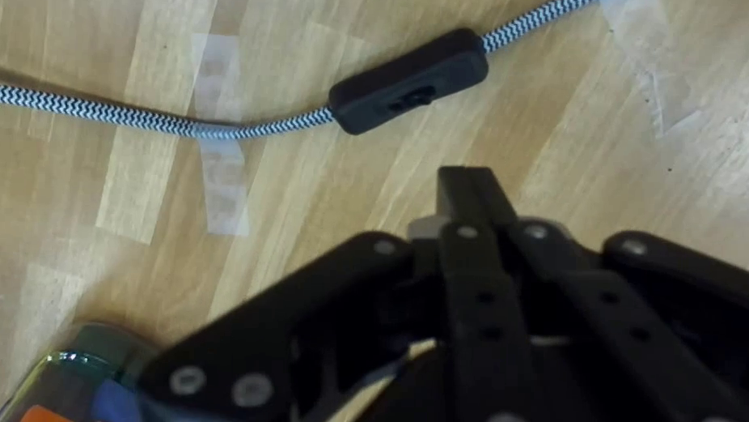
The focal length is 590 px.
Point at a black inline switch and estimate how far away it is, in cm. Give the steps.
Position in the image: (443, 67)
Endpoints: (332, 114), (483, 49)
Size in the image = √((483 − 332)² + (114 − 49)²) = 164 px
True size ≈ 5.7 cm
Depth = focal length × true size / size in the image = 590 × 5.7 / 164 = 20.5 cm
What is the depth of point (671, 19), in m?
0.209
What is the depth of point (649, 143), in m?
0.229
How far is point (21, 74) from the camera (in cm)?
23.3
